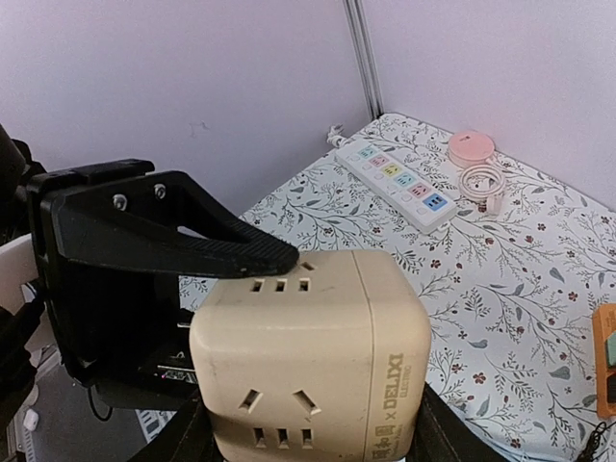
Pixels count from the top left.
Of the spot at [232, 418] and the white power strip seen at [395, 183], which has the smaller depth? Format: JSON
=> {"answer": "spot at [232, 418]"}
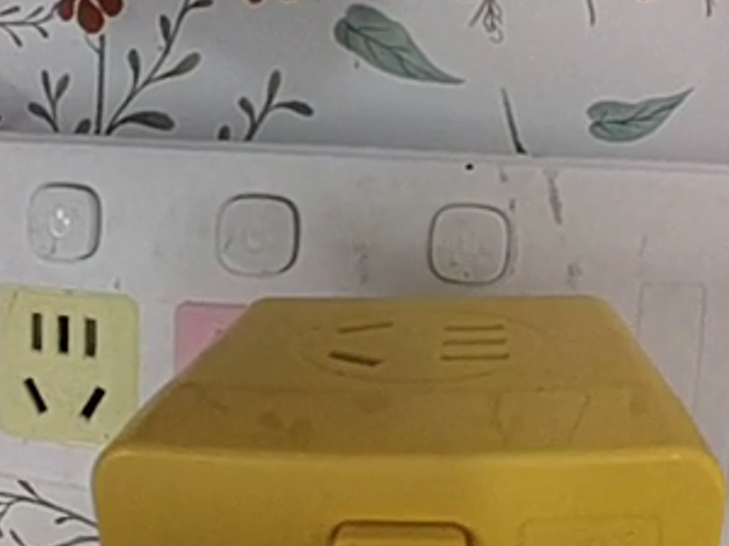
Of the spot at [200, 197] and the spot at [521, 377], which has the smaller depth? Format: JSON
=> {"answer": "spot at [521, 377]"}
